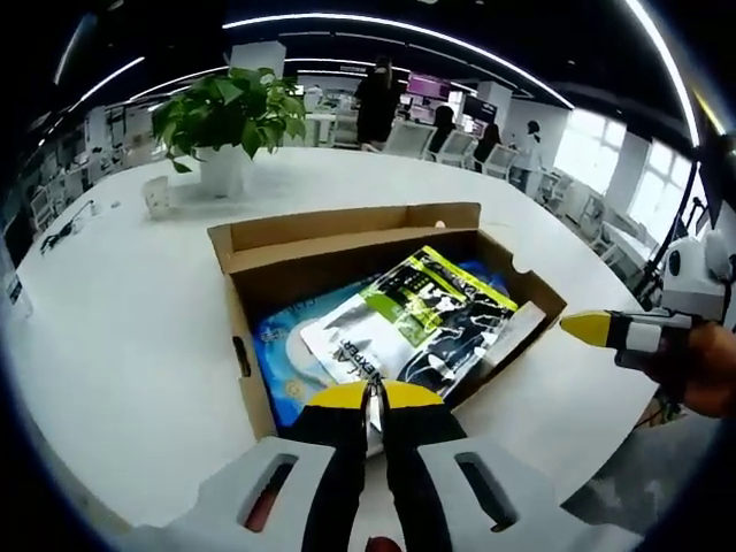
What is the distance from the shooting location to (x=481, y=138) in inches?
109.47

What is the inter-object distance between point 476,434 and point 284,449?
0.199 meters

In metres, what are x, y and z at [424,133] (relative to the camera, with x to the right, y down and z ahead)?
(0.436, -1.271, 1.919)

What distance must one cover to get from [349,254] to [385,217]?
20.1cm

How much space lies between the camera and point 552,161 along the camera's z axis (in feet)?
13.321

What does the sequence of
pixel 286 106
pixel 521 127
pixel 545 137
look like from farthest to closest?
pixel 521 127 → pixel 545 137 → pixel 286 106

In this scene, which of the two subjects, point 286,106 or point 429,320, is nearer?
point 429,320

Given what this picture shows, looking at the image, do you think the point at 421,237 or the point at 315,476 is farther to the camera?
the point at 421,237

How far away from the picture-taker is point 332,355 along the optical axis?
184mm

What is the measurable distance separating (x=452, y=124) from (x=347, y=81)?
14.122 feet

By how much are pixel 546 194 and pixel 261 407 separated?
4927 millimetres

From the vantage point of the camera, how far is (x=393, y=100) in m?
2.203

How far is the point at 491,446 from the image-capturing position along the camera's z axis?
0.169 feet

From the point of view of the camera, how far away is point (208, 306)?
0.238 m

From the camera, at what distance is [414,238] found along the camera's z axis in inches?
9.65

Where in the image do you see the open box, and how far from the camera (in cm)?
[344,247], 21.3 cm

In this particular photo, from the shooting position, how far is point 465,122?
3.249 meters

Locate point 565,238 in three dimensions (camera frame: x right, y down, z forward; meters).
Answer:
(0.635, -0.120, 0.634)
